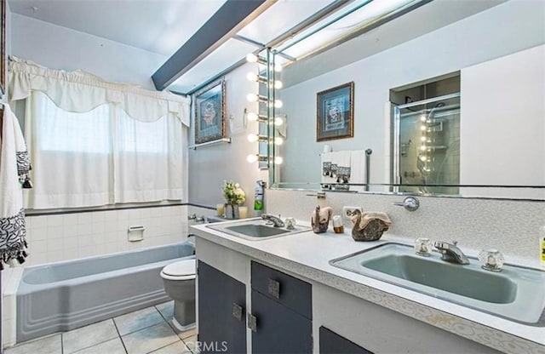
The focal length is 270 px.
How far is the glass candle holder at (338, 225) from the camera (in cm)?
150.0
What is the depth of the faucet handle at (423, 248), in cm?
110.4
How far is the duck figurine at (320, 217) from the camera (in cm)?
153.3
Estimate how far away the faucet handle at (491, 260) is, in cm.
91.1
